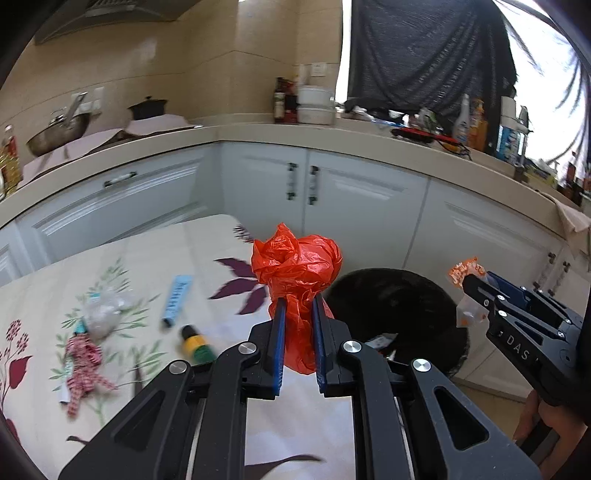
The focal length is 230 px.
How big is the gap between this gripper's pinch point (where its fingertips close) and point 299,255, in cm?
3.1

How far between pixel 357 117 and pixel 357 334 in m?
0.985

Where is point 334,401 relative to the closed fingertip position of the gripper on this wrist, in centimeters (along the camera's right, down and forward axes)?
(3.1, 9.9, 3.3)

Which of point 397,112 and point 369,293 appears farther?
point 397,112

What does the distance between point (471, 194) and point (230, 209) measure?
33.89 inches

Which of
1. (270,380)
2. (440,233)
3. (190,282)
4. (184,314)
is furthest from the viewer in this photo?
(440,233)

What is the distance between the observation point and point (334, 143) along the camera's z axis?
53.7cm

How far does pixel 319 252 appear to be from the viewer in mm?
137

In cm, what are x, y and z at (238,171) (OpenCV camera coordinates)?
(-22.6, -28.8, 80.0)

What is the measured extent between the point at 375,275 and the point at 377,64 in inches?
43.21

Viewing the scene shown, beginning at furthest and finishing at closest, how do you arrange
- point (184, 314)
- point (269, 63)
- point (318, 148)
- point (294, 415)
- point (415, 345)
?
point (269, 63) > point (318, 148) > point (415, 345) > point (184, 314) > point (294, 415)

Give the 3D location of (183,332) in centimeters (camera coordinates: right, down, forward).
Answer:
(-11.5, 8.4, 19.3)

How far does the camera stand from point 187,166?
71.1 centimetres

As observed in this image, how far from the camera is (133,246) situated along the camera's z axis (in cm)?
34.4

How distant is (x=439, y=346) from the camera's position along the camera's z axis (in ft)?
1.131

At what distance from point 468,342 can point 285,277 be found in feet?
1.156

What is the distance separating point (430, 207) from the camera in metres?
0.484

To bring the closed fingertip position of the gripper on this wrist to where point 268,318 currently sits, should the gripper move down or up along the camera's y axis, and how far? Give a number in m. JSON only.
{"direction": "down", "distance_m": 0.043}

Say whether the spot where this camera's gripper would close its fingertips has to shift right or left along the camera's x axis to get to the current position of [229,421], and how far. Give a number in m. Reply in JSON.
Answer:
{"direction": "left", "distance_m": 0.017}

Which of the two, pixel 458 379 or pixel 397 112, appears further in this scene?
pixel 397 112

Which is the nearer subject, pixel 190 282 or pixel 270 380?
pixel 270 380

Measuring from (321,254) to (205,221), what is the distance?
36.7cm

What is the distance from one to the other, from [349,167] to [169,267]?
0.485m

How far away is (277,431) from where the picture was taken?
13.8 cm

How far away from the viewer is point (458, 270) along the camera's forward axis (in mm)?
173

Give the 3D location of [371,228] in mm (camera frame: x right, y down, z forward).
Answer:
(202, -54, 607)

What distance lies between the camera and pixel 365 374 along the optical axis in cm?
6.2
